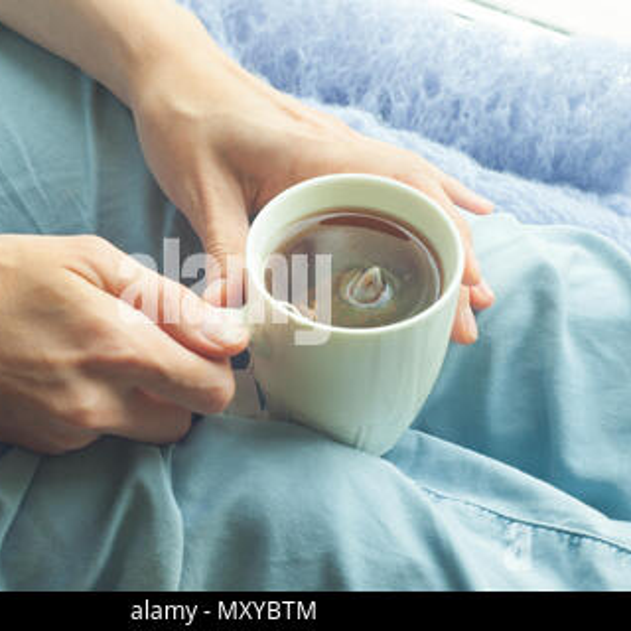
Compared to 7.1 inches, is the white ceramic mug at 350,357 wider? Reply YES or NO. NO
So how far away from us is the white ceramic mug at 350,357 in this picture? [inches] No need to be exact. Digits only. 19
